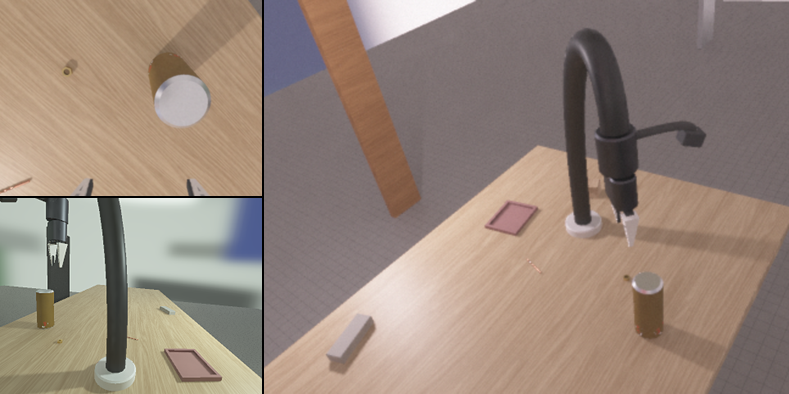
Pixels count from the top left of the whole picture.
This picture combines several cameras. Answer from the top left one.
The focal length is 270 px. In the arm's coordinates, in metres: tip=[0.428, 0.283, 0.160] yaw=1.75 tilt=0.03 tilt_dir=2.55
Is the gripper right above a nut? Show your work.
Nut: pixel (65, 73)
Where the gripper would land: (137, 87)
Offset right in the picture ≈ -0.098 m
Offset up in the picture ≈ 0.021 m
Picture right, in the arm's axes = (cos(yaw), sin(yaw)) = (cos(1.75), sin(1.75)) = (-0.178, 0.984)
Picture up, in the arm's axes = (-sin(yaw), cos(yaw)) = (-0.984, -0.178)
Move = offset right * picture right + offset up * picture up = -0.098 * (-0.178, 0.984) + 0.021 * (-0.984, -0.178) = (-0.003, -0.100) m
Goal = tip + move = (0.428, 0.283) + (-0.003, -0.100) = (0.425, 0.183) m
Distance to move = sqrt((-0.003)^2 + (-0.100)^2) = 0.100 m
Lined up (within 0.02 m)? 0.100 >= 0.02, so no
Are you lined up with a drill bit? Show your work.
Drill bit: pixel (15, 186)
Where the gripper would land: (137, 87)
Offset right in the picture ≈ -0.195 m
Offset up in the picture ≈ -0.163 m
Picture right, in the arm's axes = (cos(yaw), sin(yaw)) = (cos(1.75), sin(1.75)) = (-0.178, 0.984)
Picture up, in the arm's axes = (-sin(yaw), cos(yaw)) = (-0.984, -0.178)
Move = offset right * picture right + offset up * picture up = -0.195 * (-0.178, 0.984) + (-0.163) * (-0.984, -0.178) = (0.195, -0.163) m
Goal = tip + move = (0.428, 0.283) + (0.195, -0.163) = (0.623, 0.120) m
Distance to move = sqrt(0.195^2 + (-0.163)^2) = 0.254 m
Lined up (within 0.02 m)? 0.254 >= 0.02, so no
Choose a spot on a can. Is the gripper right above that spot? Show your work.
Can: pixel (177, 91)
Where the gripper would land: (137, 87)
Offset right in the picture ≈ 0.036 m
Offset up in the picture ≈ 0.035 m
Picture right, in the arm's axes = (cos(yaw), sin(yaw)) = (cos(1.75), sin(1.75)) = (-0.178, 0.984)
Picture up, in the arm's axes = (-sin(yaw), cos(yaw)) = (-0.984, -0.178)
Move = offset right * picture right + offset up * picture up = 0.036 * (-0.178, 0.984) + 0.035 * (-0.984, -0.178) = (-0.041, 0.029) m
Goal = tip + move = (0.428, 0.283) + (-0.041, 0.029) = (0.387, 0.312) m
Distance to move = sqrt((-0.041)^2 + 0.029^2) = 0.050 m
Lined up (within 0.02 m)? 0.050 >= 0.02, so no
